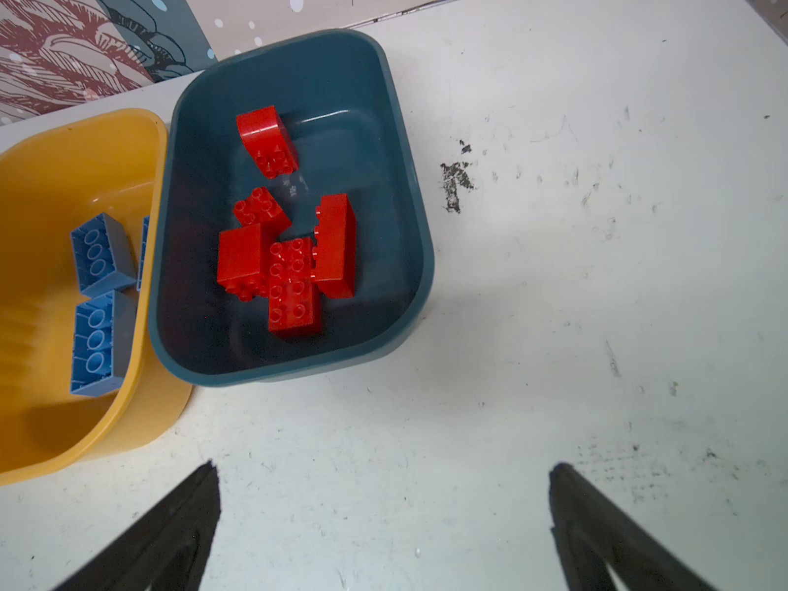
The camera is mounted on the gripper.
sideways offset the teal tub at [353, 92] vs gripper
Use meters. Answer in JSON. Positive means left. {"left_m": 0.023}
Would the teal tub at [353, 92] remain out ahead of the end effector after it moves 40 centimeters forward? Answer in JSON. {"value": false}
